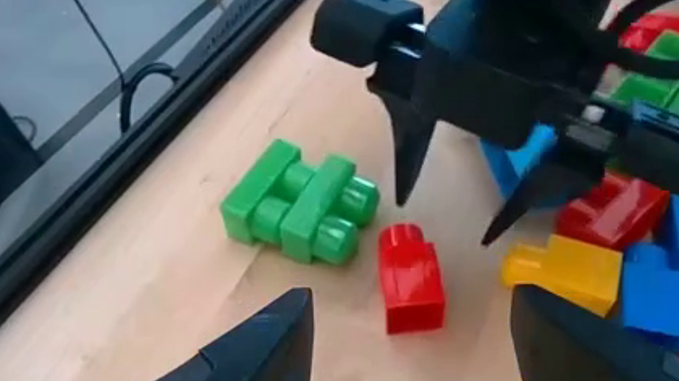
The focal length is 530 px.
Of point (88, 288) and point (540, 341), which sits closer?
point (540, 341)

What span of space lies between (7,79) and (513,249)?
2.203 m

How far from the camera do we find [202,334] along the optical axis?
295 mm

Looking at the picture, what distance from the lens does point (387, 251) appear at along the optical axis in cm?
29.1

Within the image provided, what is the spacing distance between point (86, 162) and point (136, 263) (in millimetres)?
1448

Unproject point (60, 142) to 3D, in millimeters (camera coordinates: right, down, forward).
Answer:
(-877, -147, 1697)

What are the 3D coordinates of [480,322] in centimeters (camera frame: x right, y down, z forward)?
(7.9, 7.4, 28.5)

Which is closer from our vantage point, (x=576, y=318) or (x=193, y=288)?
(x=576, y=318)

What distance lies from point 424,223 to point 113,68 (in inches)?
75.85

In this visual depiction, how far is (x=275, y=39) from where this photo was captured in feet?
1.565

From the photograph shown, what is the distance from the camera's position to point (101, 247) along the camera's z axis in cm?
34.2

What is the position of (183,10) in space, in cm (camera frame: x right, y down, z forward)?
(-63.0, -72.7, 220.7)

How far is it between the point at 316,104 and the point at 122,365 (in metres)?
0.233

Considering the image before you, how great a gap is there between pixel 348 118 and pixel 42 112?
1.786m

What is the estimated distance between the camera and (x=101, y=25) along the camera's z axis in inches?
86.48

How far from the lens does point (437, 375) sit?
26.7 centimetres

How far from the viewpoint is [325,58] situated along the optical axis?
0.454 m

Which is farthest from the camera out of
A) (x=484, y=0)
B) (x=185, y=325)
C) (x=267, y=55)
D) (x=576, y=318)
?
(x=267, y=55)

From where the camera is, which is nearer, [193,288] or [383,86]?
[383,86]

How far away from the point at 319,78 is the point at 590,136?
25.6 centimetres

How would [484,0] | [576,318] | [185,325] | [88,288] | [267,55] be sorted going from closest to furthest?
[576,318]
[484,0]
[185,325]
[88,288]
[267,55]

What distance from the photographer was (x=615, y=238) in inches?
10.83

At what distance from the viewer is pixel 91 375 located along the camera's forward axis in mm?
285
